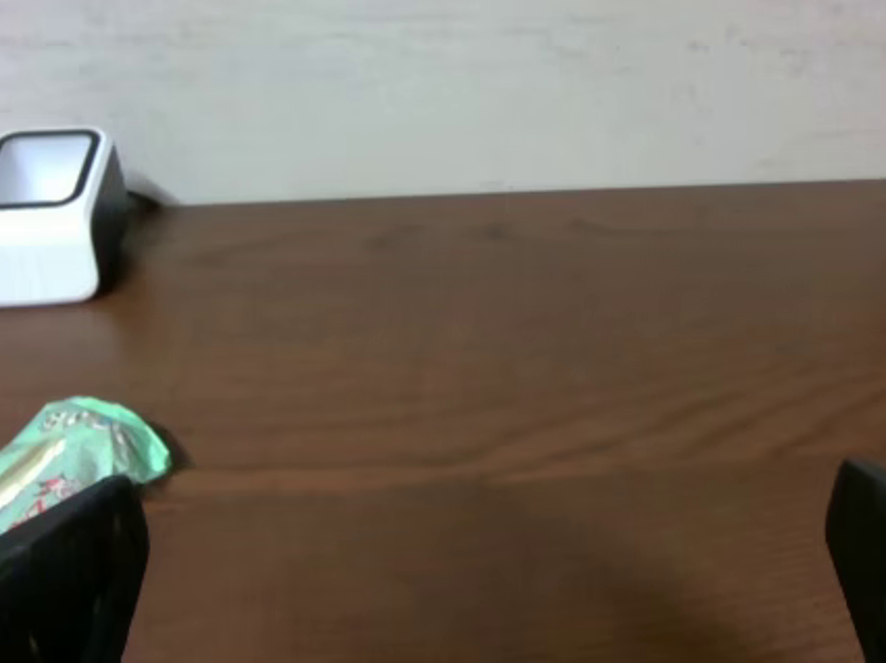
What forward advance puts the fingertips level with the green packet in cm?
~16.6 cm
How far do I need to slide sideways to line up with the green packet in cm?
17.0 cm to the left
